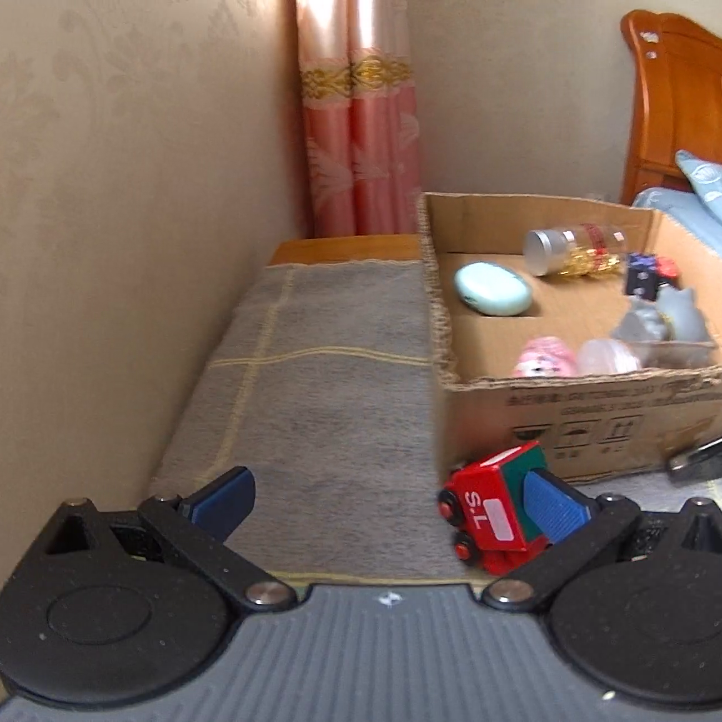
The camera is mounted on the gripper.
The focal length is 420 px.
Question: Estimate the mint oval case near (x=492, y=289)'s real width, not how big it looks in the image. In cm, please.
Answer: 6

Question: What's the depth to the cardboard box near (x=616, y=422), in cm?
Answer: 17

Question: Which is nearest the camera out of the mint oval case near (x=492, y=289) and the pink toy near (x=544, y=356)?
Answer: pink toy

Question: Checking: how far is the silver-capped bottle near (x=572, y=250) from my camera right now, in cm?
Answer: 31

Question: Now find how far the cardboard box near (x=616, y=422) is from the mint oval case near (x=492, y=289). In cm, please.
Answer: 14

